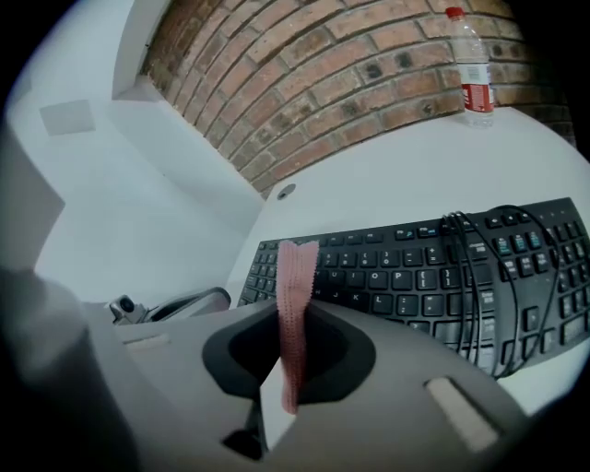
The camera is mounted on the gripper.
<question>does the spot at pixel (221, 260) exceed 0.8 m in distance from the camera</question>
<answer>No.</answer>
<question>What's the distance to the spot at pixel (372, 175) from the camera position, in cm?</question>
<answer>It's about 21.8 cm away.</answer>
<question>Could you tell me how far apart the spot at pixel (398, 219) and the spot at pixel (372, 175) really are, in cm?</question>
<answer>Estimated: 11.0 cm.</answer>
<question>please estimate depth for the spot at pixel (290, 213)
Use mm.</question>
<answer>Close to 310 mm.</answer>
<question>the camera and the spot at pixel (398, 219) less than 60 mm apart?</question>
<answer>No.</answer>
